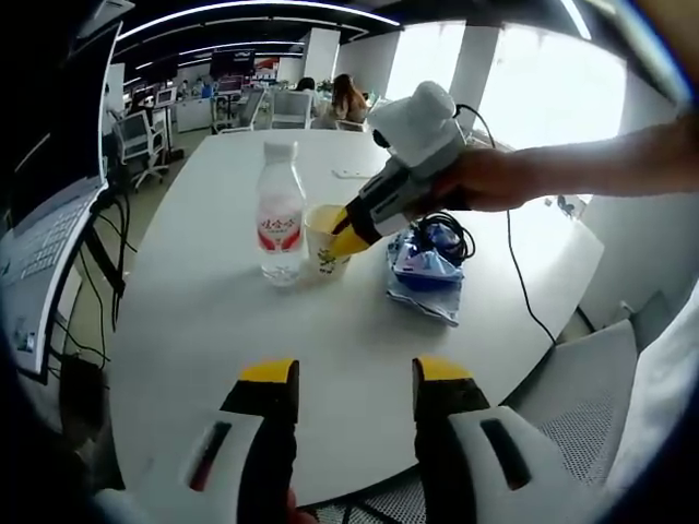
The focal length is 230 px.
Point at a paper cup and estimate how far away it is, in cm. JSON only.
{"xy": [326, 266], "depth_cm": 28.4}
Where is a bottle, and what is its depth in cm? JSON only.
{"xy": [280, 190], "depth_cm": 19.8}
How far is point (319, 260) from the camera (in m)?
0.277
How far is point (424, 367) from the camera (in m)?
0.094
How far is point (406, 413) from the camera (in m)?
0.188
